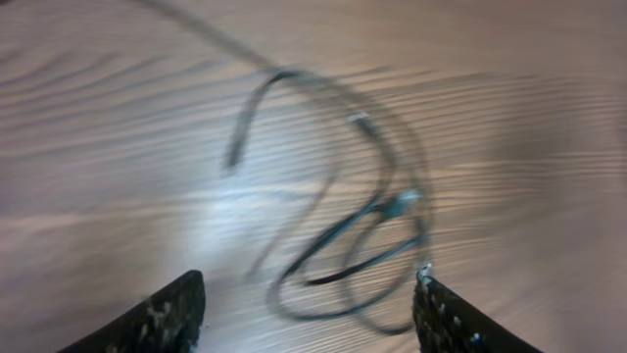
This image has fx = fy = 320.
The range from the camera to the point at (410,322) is 32 cm.
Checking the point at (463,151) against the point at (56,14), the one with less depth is the point at (56,14).
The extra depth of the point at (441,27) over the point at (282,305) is 13 cm.
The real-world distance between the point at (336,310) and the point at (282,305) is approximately 5 cm.
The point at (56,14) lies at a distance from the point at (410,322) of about 41 cm.
